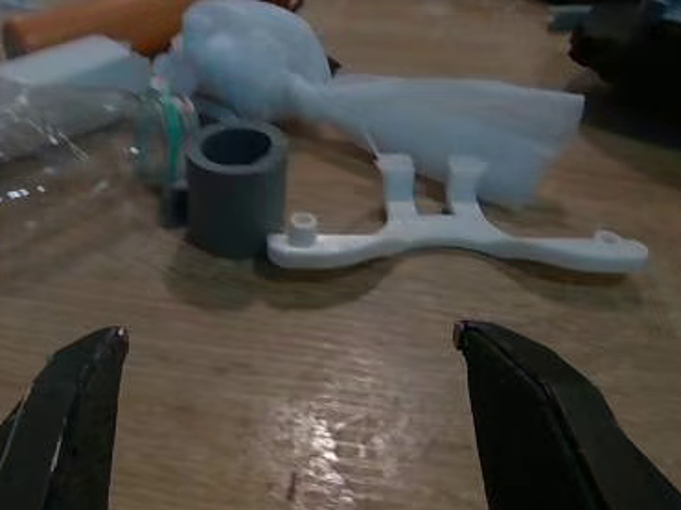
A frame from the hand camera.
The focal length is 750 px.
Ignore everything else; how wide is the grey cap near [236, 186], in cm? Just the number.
2.7
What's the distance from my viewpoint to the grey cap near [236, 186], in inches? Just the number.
8.0
